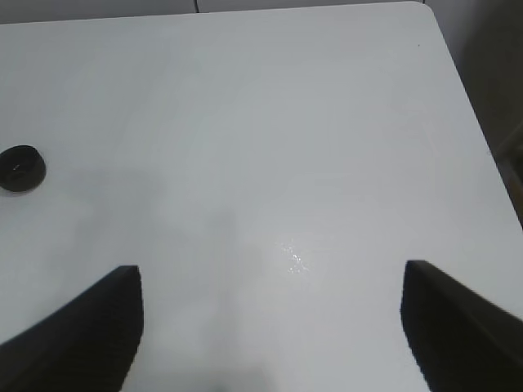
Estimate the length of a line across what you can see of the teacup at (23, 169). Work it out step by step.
Real span ≈ 4.9 cm
Endpoints: (23, 145), (23, 192)
Span in pixels = 192 - 145 = 47 px
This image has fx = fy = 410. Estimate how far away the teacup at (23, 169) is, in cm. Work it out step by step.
Distance from the camera = focal length · real span / span in pixels = 410 · 4.9 / 47 = 42.7 cm
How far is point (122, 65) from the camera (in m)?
0.534
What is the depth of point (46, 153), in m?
0.454
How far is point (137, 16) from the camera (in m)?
0.594
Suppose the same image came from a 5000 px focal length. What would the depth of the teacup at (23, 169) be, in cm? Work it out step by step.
Distance from the camera = focal length · real span / span in pixels = 5000 · 4.9 / 47 = 521.3 cm
